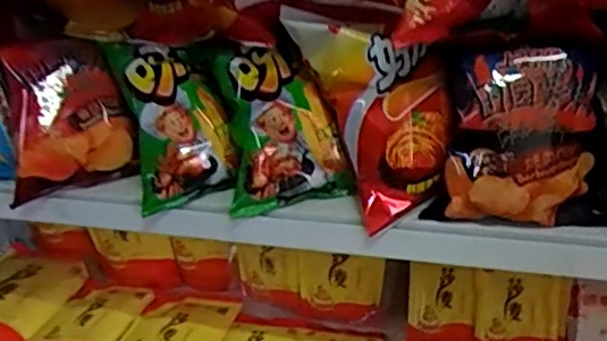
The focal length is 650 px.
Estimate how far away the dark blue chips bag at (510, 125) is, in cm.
53.9
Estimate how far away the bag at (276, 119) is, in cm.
64.1
